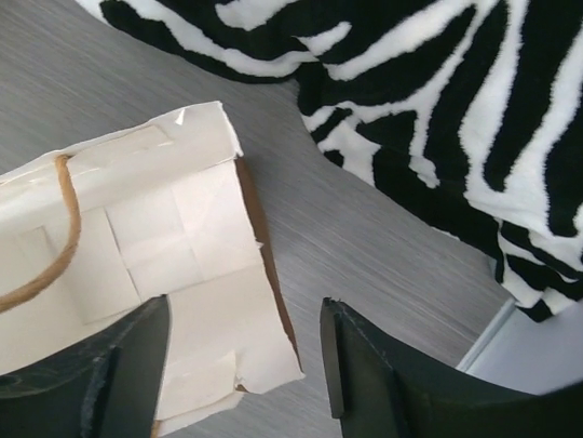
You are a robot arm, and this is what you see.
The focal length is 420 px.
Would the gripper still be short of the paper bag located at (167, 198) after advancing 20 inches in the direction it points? nope
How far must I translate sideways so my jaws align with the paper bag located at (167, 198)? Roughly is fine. 3 inches to the left
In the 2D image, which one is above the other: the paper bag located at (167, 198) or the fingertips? the paper bag located at (167, 198)
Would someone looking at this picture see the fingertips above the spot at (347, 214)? nope
